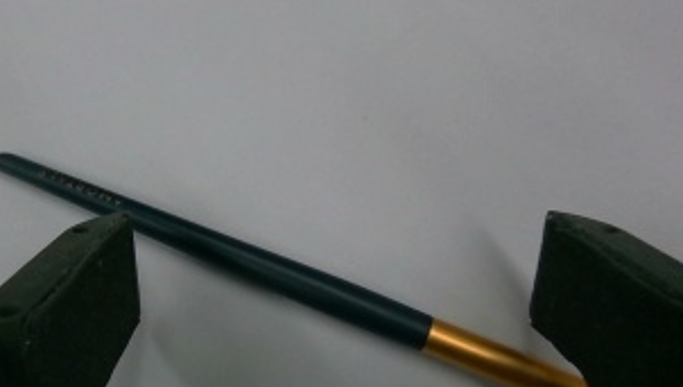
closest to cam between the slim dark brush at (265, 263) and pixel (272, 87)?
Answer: the slim dark brush at (265, 263)
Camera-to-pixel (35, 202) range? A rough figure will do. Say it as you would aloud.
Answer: eleven centimetres
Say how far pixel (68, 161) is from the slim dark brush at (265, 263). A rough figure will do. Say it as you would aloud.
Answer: six centimetres
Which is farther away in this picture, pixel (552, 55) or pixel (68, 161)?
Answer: pixel (552, 55)
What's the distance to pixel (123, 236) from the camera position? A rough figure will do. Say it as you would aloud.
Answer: eight centimetres
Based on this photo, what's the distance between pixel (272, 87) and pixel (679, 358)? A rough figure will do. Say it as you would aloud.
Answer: ten centimetres
